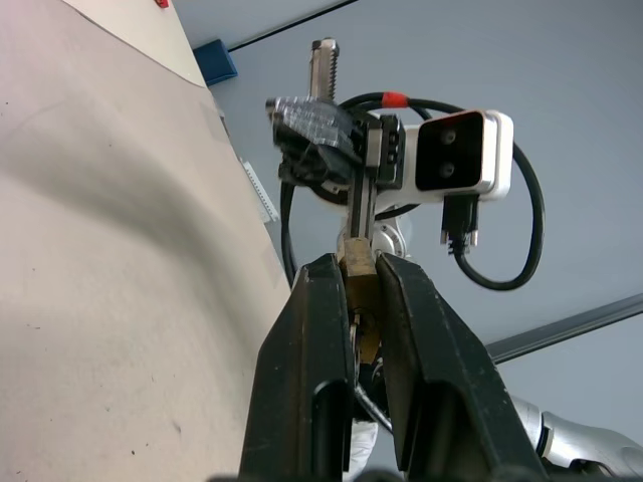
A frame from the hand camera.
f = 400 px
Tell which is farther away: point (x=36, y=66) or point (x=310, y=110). It would be point (x=36, y=66).
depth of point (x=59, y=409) Its depth is about 14.7 centimetres.
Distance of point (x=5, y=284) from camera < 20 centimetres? Yes.
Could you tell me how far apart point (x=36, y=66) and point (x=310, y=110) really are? 16.3 centimetres or so.
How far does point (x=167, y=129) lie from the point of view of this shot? That's 36.9 centimetres.
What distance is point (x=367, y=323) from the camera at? About 9.1 centimetres from the camera.
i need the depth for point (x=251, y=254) Somewhere near 50.3 centimetres.
